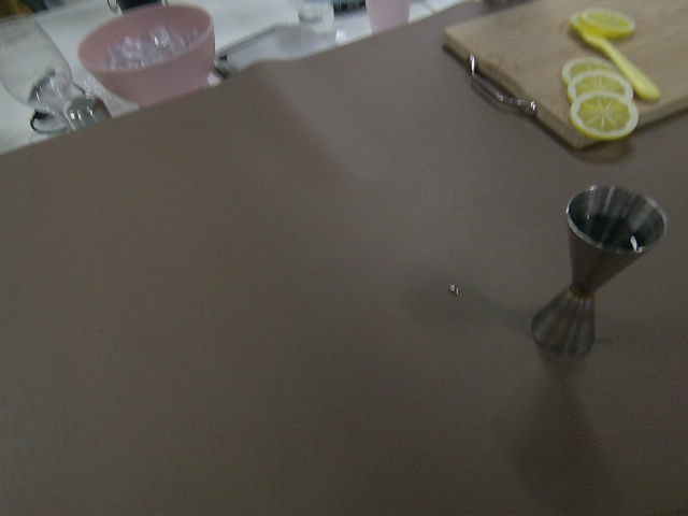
Prompt: What's the distance between the surface at (x=525, y=496) and the surface at (x=172, y=86)? Round it.
Response: about 49 centimetres

Prompt: Please report the distance between the lens and the surface at (x=172, y=86). Round it.
Response: about 53 centimetres

Prompt: How far is it from the surface at (x=280, y=206) over to the surface at (x=12, y=343)? Round it.
Response: about 22 centimetres

Prompt: Please determine how far apart the surface at (x=476, y=191) and the surface at (x=287, y=194) are. Round it.
Response: about 16 centimetres

Prompt: camera to the surface at (x=280, y=206) distance pls
Round it.
Response: about 42 centimetres

Prompt: Which is the more distant of the surface at (x=12, y=343) and the surface at (x=525, y=496)?
Response: the surface at (x=12, y=343)

